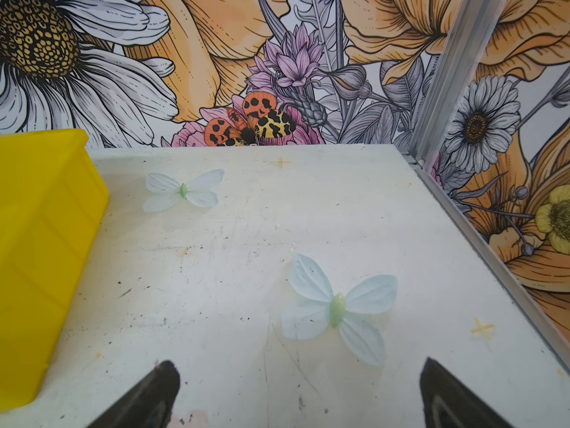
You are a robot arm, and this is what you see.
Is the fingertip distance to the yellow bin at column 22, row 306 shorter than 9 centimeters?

No.

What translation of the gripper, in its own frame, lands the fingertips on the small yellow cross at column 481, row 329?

16 centimeters to the right / 8 centimeters down / 9 centimeters forward.

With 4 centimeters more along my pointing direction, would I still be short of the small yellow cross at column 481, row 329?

Yes.

